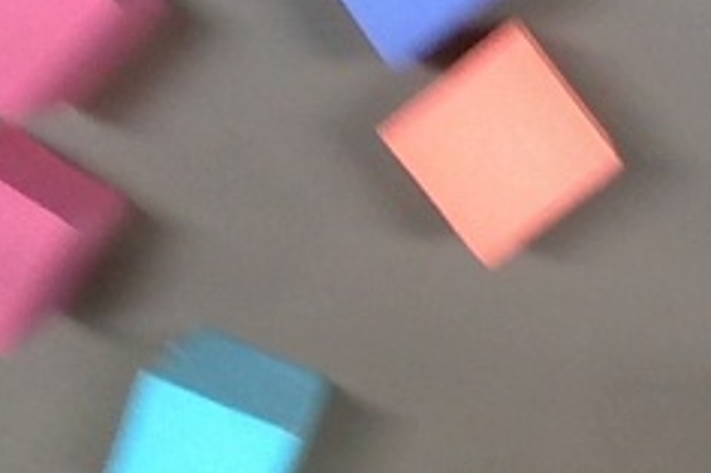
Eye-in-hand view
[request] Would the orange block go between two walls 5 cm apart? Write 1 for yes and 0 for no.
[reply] 0
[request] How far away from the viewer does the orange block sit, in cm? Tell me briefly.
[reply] From the lens, the orange block is about 41.2 cm away.
